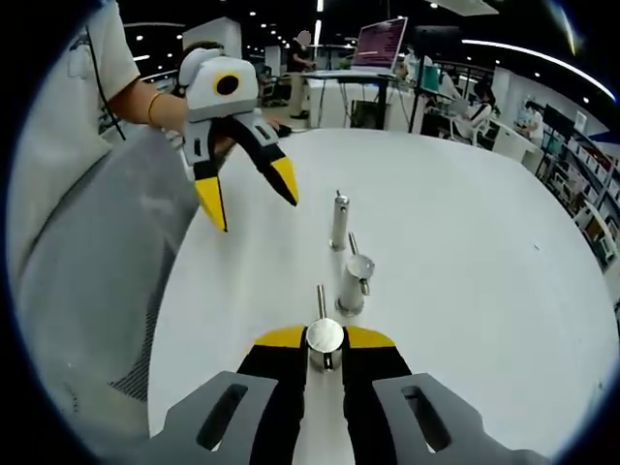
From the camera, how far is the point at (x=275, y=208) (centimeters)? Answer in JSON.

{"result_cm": 27.3}

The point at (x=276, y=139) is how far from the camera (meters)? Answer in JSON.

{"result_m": 0.191}

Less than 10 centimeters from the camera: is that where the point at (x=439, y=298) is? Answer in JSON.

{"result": false}

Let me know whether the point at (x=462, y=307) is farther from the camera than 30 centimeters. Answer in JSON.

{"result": false}

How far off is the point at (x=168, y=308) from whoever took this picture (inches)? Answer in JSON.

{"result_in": 6.4}

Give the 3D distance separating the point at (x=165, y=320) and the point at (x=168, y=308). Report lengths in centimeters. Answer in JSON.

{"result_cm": 1.4}

